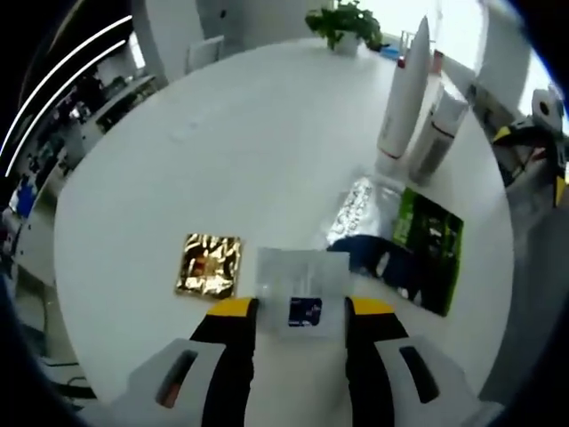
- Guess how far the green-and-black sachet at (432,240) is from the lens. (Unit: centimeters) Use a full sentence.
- In camera coordinates, the green-and-black sachet at (432,240) has a depth of 15.1 cm.
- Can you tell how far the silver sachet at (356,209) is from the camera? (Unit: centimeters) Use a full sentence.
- The z-distance from the camera to the silver sachet at (356,209) is 17.8 cm.
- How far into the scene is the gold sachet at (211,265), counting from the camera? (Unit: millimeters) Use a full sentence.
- Along the camera's viewing axis, the gold sachet at (211,265) is 159 mm out.
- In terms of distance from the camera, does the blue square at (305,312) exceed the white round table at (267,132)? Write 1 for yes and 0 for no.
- 0
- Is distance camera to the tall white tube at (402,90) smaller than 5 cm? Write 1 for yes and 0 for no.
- 0
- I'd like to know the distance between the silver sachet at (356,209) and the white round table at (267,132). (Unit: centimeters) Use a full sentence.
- The direct distance between the silver sachet at (356,209) and the white round table at (267,132) works out to 16.9 cm.
